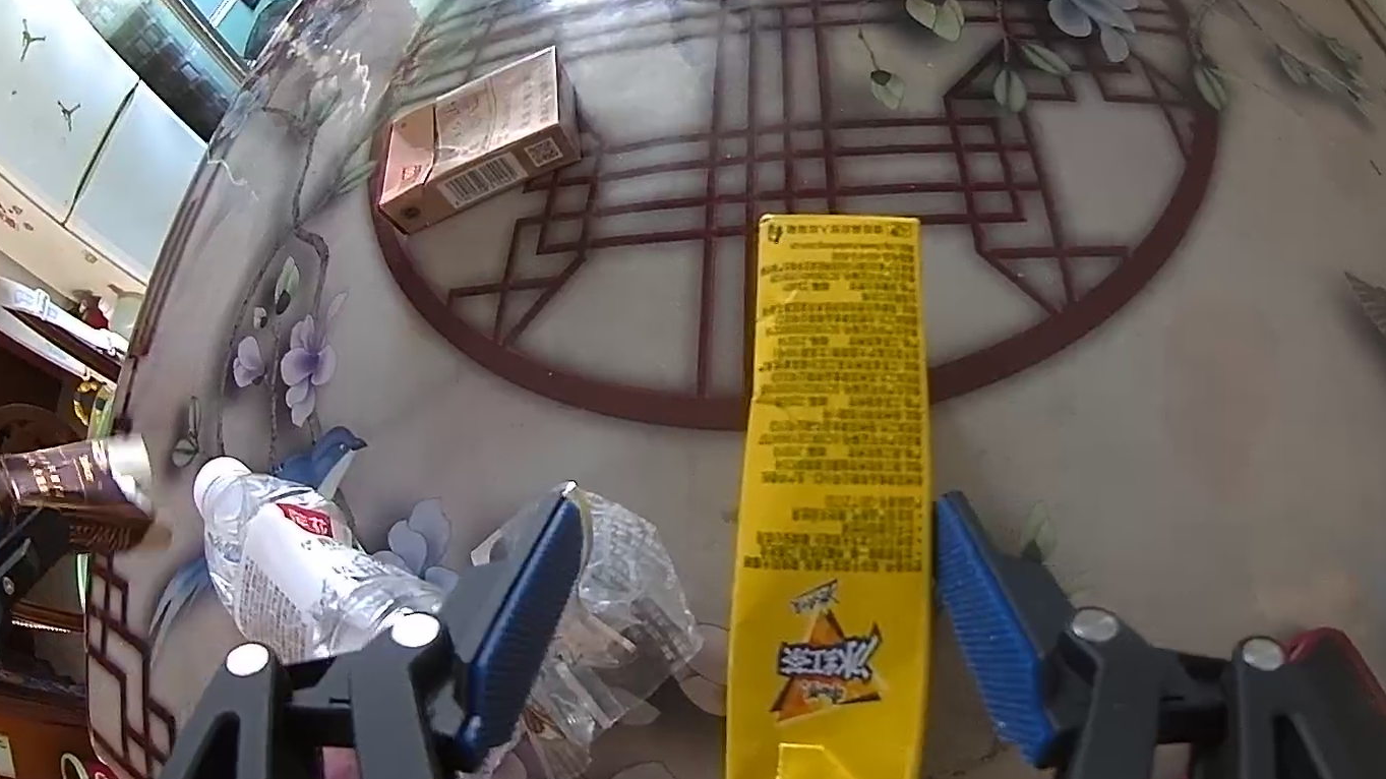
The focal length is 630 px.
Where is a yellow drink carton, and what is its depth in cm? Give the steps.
Pixel: (831, 518)
Opposite edges: (736, 519), (932, 527)
Size in the image = sqrt((932 - 736)^2 + (527 - 519)^2) = 196 px
Physical size ≈ 3.7 cm
Distance from the camera = focal length * physical size / size in the image = 630 * 3.7 / 196 = 11.9 cm
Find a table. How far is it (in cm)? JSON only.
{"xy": [1216, 468], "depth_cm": 15.4}
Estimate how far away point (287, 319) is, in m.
0.239
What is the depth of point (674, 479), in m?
0.182
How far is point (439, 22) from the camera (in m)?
0.315
